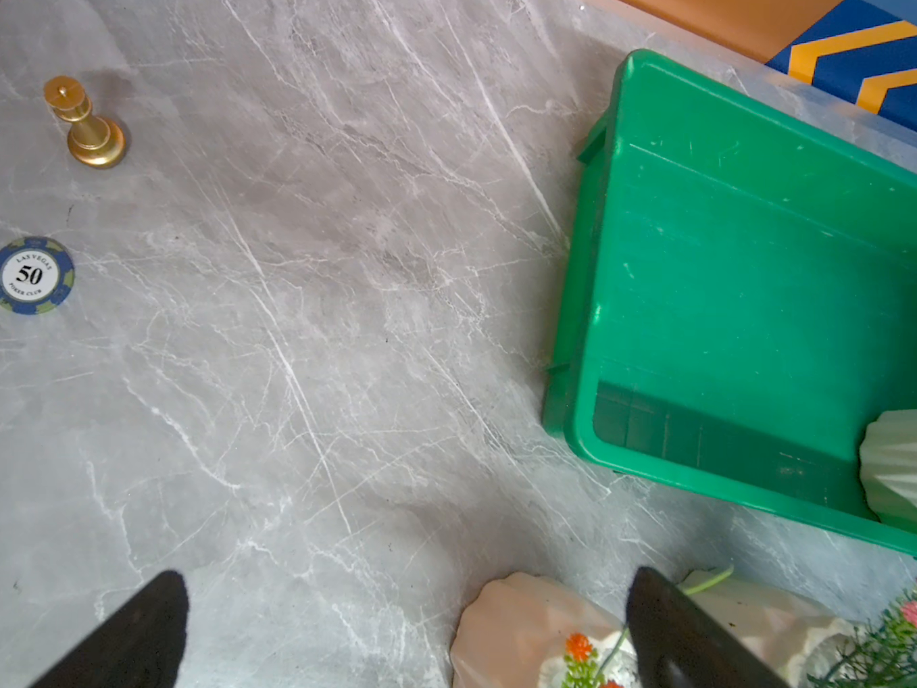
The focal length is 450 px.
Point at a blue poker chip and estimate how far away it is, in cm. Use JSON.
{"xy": [30, 272], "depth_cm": 24.7}
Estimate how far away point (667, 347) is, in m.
0.326
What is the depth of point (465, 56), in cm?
33.7
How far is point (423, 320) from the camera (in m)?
0.292
